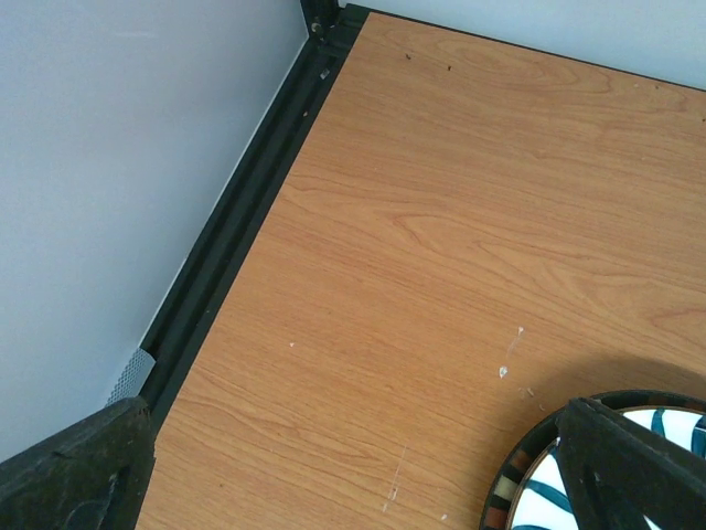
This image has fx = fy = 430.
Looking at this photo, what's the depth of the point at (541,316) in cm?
32.4
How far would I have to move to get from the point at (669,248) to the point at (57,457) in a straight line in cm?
39.3
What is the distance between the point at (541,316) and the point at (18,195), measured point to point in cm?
35.3
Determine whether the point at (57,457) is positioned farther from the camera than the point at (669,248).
Nope.
